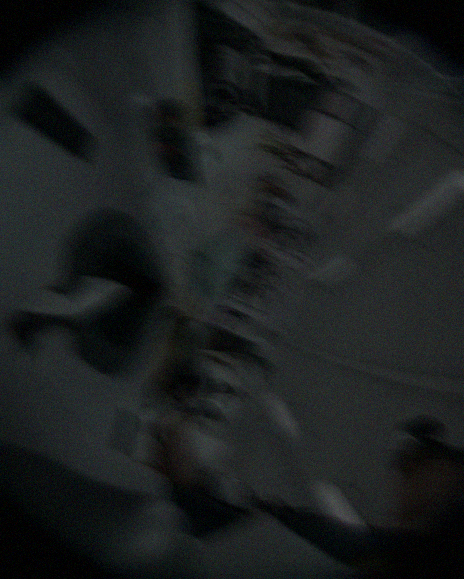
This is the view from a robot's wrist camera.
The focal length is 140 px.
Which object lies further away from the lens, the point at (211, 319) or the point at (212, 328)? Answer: The point at (212, 328)
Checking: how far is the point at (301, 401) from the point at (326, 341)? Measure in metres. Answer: 1.30 m
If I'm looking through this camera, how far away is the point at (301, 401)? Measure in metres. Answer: 2.09 m
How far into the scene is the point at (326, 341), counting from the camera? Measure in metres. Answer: 2.36 m
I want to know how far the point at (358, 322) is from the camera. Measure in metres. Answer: 1.72 m
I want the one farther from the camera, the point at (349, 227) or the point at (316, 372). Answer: The point at (349, 227)
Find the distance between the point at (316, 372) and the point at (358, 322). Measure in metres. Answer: 1.22 m
